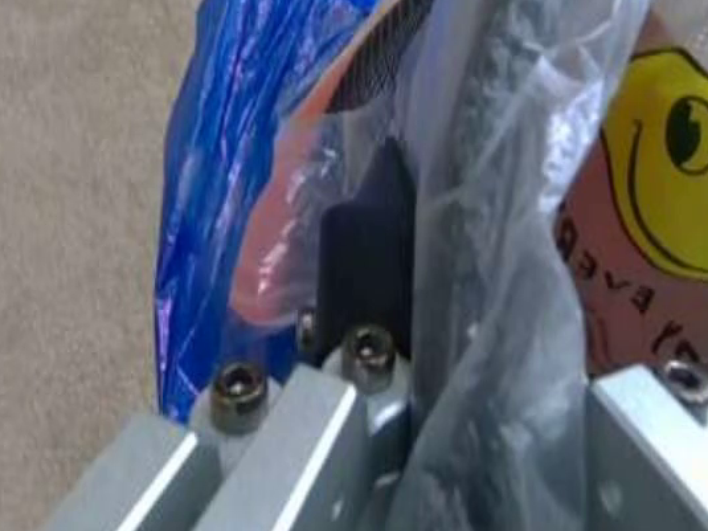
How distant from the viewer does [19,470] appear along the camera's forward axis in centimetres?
40.2

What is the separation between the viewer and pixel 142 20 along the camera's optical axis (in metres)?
0.47

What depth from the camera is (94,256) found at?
439 millimetres

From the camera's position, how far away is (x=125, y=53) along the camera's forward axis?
0.47m

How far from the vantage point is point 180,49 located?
488 mm

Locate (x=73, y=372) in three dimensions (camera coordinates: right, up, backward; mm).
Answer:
(-182, -51, -424)

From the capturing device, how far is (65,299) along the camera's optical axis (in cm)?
42.7

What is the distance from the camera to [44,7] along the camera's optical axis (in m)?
0.44

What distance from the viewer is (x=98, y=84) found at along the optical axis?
17.83 inches

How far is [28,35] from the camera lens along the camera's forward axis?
17.06 inches

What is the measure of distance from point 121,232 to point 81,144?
5.3 centimetres

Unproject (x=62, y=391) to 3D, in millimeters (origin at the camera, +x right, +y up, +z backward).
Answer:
(-186, -60, -419)

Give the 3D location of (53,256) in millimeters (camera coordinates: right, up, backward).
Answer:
(-198, 5, -426)
